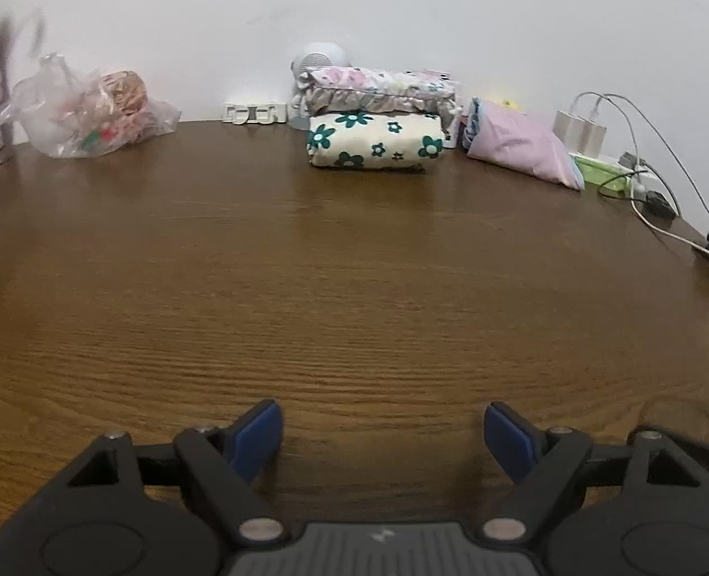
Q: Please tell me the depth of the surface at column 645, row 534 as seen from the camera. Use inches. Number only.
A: 1.8
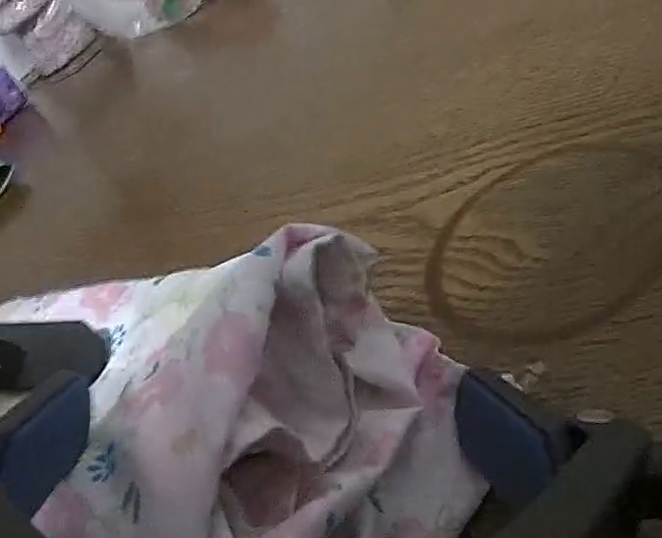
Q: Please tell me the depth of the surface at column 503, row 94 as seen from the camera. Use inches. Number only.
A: 10.4
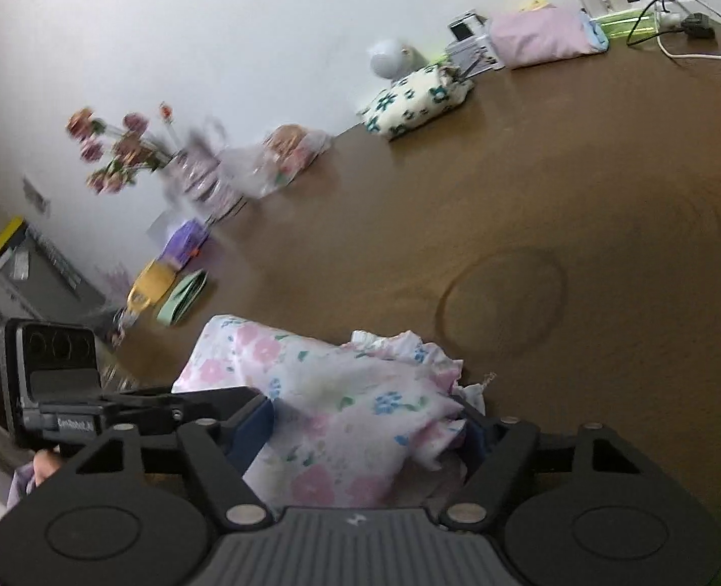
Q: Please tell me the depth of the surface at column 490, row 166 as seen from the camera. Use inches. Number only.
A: 11.4
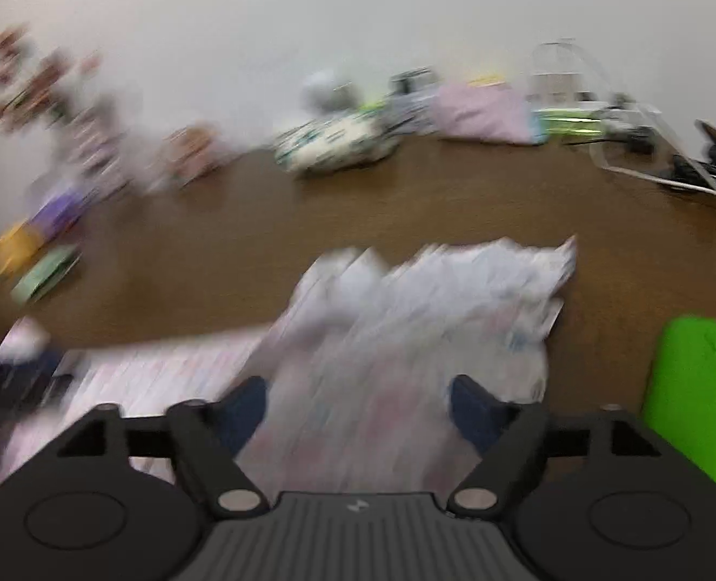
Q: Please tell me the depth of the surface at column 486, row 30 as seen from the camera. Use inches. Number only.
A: 21.5
